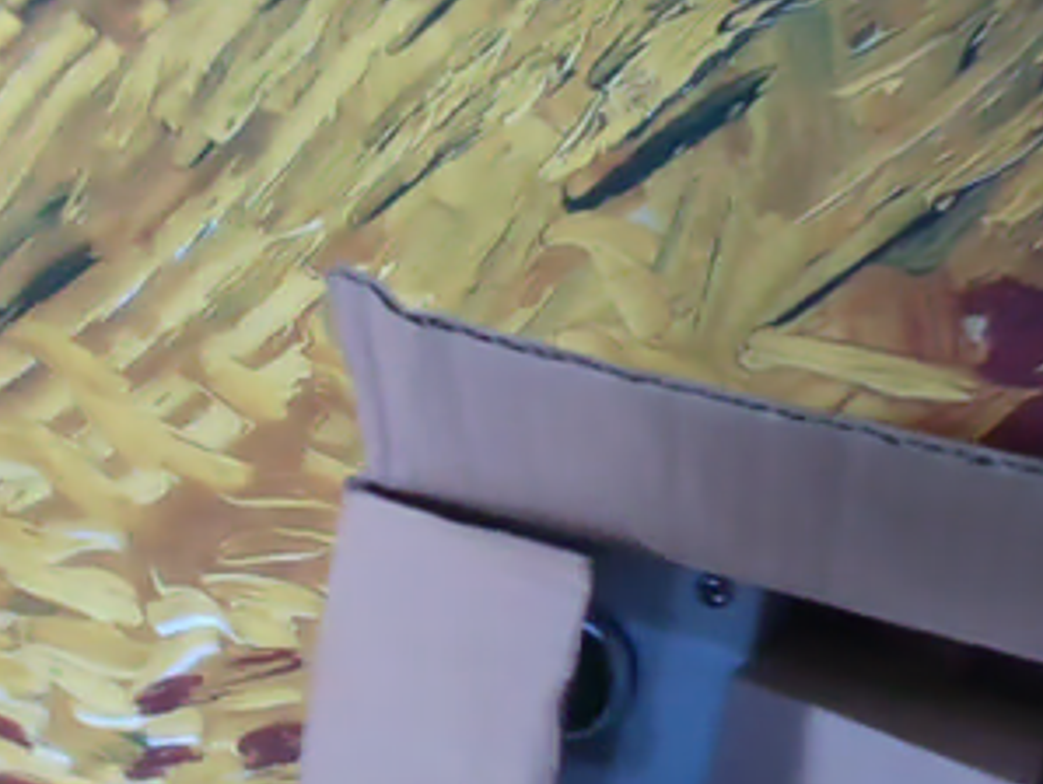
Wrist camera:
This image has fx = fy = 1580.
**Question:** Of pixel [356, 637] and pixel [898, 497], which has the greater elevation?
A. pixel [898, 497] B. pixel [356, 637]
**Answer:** A

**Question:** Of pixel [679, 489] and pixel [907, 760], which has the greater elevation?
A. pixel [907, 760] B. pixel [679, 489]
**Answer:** B

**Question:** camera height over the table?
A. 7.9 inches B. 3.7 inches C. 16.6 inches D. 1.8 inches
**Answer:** C

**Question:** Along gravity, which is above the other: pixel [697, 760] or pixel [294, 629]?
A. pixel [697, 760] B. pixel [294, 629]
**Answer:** A

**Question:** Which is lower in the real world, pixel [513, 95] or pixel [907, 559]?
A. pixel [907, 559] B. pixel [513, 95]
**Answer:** B

